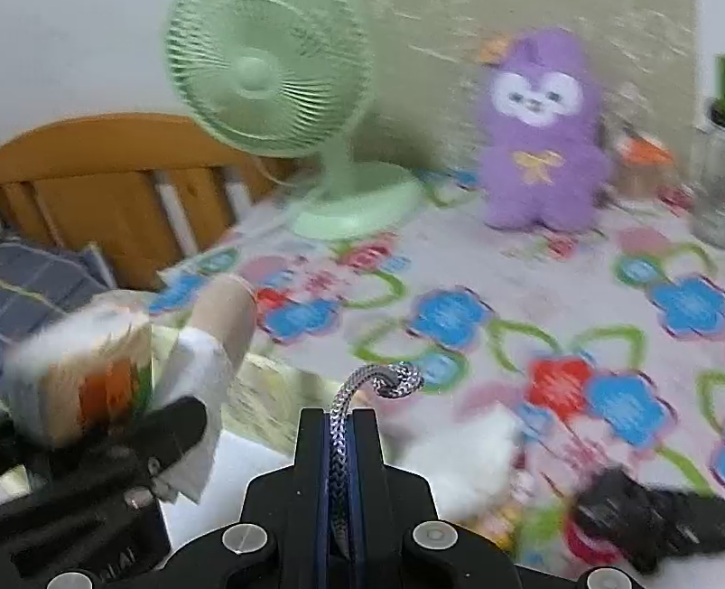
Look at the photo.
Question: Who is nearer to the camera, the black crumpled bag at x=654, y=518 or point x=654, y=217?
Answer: The black crumpled bag at x=654, y=518 is closer.

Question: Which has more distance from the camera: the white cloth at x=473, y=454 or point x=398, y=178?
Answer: Point x=398, y=178 is farther.

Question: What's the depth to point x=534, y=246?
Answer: Around 21.4 inches.

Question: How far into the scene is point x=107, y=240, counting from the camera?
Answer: It's 42.6 inches away.

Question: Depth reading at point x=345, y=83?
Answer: Close to 19.2 inches.

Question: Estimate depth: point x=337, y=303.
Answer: Around 20.7 inches.

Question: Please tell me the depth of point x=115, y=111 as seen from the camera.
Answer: Close to 35.3 inches.

